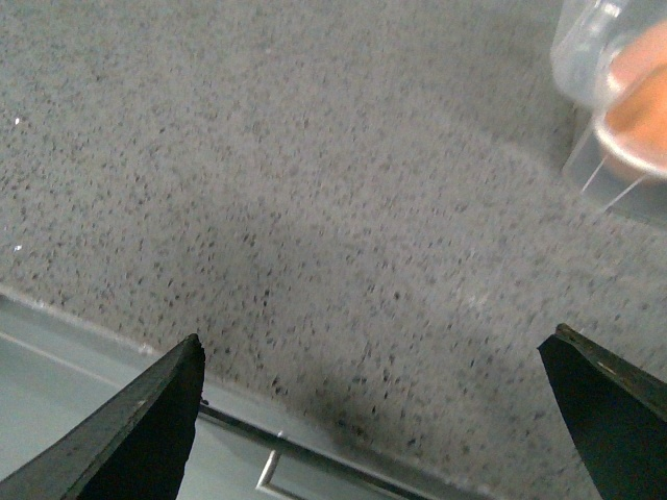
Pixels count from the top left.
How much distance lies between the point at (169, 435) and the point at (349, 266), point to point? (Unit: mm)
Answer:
Best guess: 103 mm.
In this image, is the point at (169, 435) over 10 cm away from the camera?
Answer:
no
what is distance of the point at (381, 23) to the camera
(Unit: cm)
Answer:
That's 27.7 cm.
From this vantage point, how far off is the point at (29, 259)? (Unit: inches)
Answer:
Close to 6.5 in.
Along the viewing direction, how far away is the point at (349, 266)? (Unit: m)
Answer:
Looks like 0.169 m.
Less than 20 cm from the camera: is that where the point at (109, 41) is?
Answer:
no
